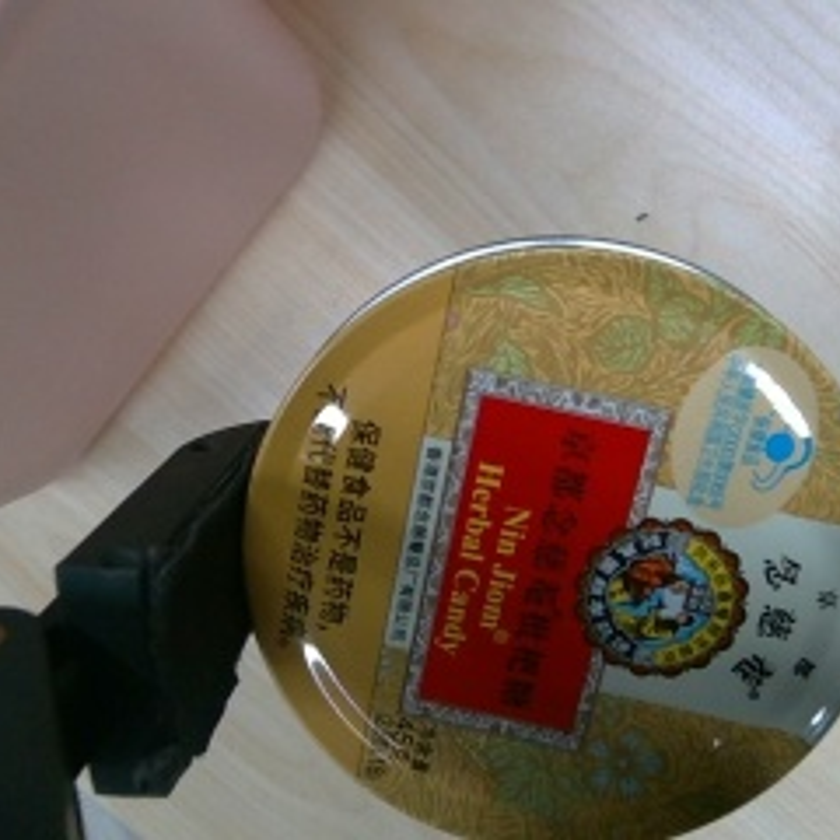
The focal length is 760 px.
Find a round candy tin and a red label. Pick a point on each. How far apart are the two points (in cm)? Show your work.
Round candy tin: pixel (568, 551), depth ≈ 7.1 cm
Red label: pixel (554, 463), depth ≈ 6.9 cm
Gap in the image plane ≈ 0.8 cm
Depth gap = 7.1 - 6.9 = 0.2 cm
Total distance = √(gap in the image plane² + depth gap²) = √(0.8² + 0.2²) = 0.8 cm
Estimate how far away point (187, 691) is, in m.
0.07
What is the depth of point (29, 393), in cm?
15.3
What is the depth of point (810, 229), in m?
0.19
